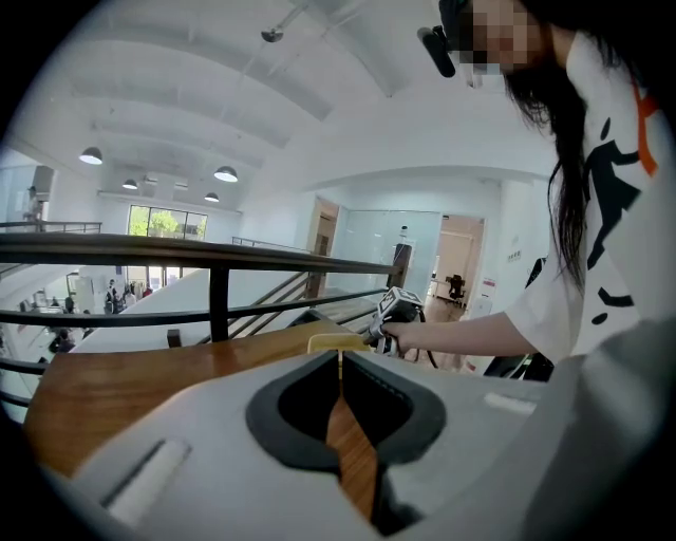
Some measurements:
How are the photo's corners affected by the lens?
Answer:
Darkened by a circular vignette
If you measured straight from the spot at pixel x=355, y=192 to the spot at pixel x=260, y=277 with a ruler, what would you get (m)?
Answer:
3.20 m
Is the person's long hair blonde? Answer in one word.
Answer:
Dark
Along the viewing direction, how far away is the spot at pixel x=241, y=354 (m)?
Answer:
0.38 m
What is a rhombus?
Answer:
A rhombus is a four-sided flat shape whose sides are all equal in length.
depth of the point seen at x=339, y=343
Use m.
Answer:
0.48 m
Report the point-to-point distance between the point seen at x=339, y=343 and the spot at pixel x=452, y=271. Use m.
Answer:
5.54 m
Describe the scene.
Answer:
A fisheye view from a gripper shows a wooden surface beside a dark railing in a bright, white, high-ceilinged building. On the right, a person with long dark hair and a white patterned top holds a device with a handle. Beyond the railing is a lower floor with windows, and an open doorway shows a chair in another room.
